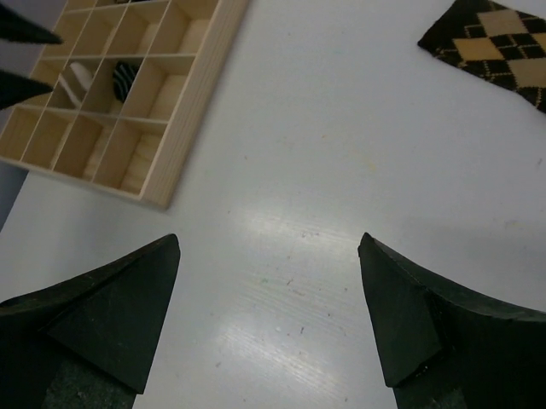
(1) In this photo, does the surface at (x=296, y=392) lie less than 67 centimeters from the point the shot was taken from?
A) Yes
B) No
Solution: A
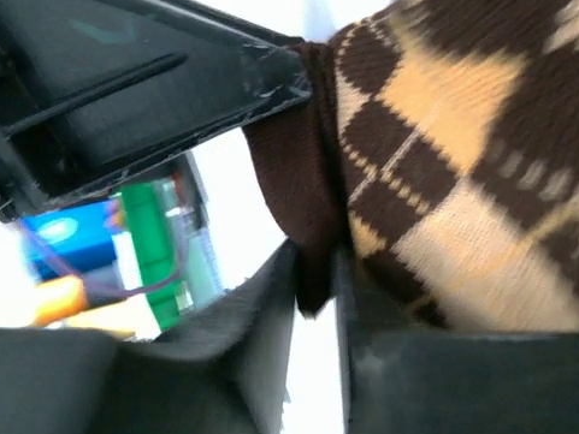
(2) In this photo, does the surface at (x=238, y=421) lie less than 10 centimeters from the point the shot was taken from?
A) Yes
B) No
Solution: A
